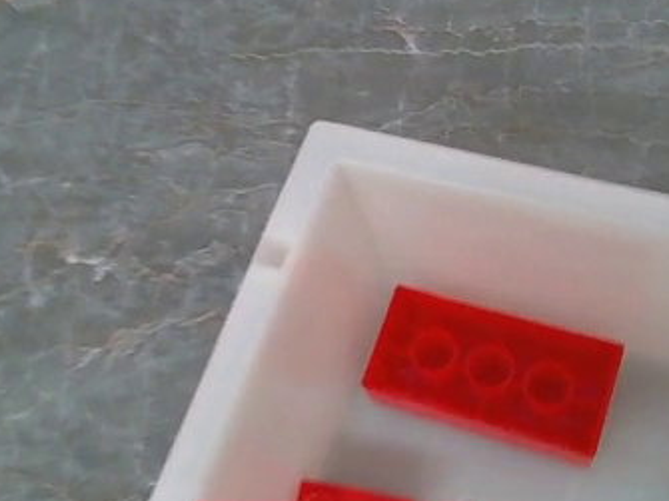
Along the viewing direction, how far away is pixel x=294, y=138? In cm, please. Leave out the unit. 28.3
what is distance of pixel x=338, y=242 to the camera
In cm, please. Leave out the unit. 18.8
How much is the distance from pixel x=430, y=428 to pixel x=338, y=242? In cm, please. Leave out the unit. 7.0
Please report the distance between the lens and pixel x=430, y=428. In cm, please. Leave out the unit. 22.5
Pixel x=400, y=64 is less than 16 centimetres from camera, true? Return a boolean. False
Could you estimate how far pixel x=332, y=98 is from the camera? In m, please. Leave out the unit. 0.286
